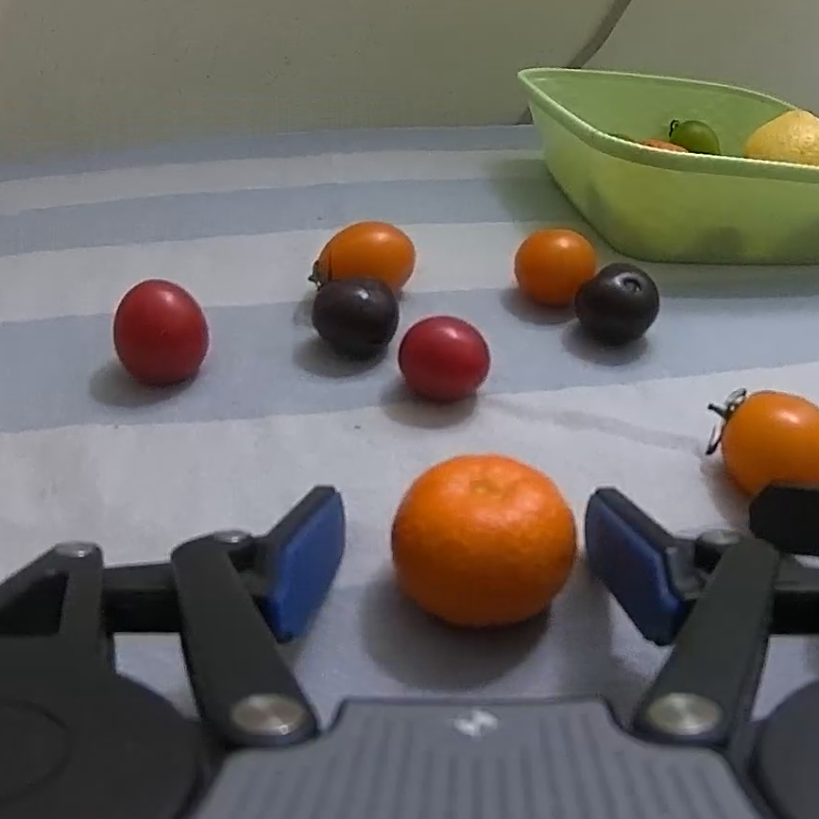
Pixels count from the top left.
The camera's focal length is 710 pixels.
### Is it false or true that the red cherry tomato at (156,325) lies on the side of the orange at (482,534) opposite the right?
true

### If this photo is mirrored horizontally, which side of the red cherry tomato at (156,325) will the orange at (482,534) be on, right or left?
left

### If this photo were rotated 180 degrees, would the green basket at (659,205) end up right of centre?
no

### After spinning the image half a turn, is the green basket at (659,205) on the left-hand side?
yes

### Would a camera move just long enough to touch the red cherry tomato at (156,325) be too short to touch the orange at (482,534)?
no

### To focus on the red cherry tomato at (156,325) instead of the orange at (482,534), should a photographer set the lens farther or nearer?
farther

